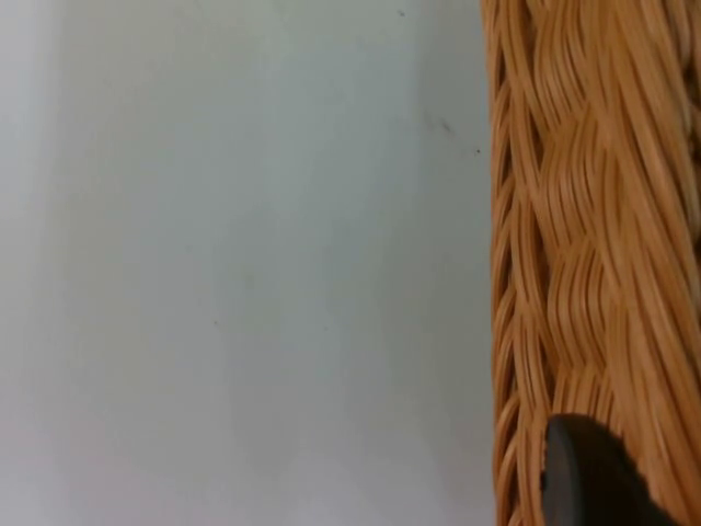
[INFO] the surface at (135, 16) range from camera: 28 centimetres
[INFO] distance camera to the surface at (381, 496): 28 centimetres
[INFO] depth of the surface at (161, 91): 28 centimetres
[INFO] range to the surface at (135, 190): 26 centimetres
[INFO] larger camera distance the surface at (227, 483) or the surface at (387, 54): the surface at (387, 54)
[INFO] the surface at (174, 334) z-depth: 26 centimetres
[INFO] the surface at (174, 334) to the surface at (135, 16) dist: 13 centimetres
